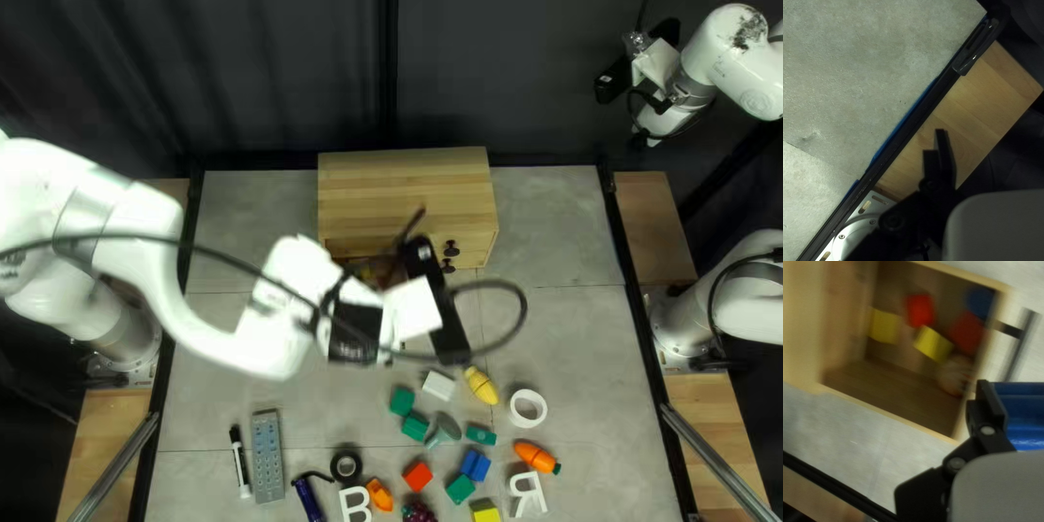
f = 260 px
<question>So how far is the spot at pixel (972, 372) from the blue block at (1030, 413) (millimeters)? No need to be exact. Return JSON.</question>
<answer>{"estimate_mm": 204}</answer>
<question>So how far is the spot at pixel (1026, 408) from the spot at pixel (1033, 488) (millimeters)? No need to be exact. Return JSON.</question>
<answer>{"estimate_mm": 83}</answer>
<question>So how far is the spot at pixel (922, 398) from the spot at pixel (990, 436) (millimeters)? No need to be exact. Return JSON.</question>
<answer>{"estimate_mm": 217}</answer>
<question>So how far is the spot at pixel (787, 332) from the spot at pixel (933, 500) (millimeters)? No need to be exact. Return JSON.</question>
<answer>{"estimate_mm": 253}</answer>
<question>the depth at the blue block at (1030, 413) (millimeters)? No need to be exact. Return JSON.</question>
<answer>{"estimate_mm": 142}</answer>
